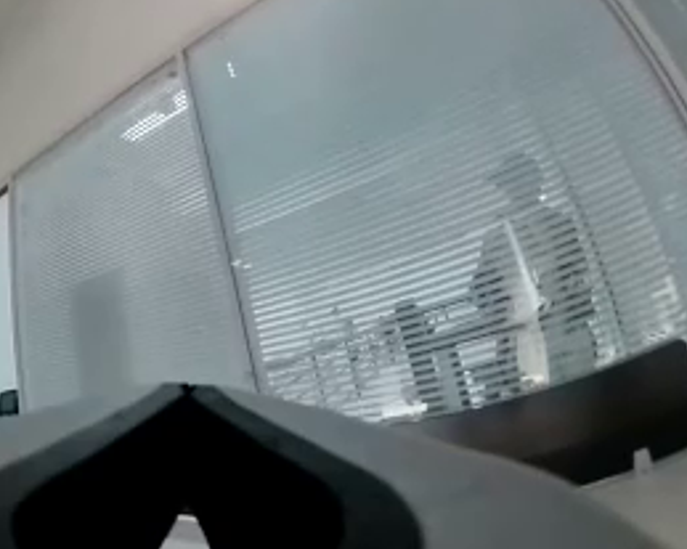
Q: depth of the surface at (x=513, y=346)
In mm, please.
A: 934 millimeters.
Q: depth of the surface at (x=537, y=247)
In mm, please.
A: 921 millimeters.
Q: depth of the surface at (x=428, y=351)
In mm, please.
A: 987 millimeters.
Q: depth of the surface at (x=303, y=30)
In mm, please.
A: 1070 millimeters.
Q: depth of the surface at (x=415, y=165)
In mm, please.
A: 995 millimeters.
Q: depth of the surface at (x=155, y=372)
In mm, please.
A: 1206 millimeters.
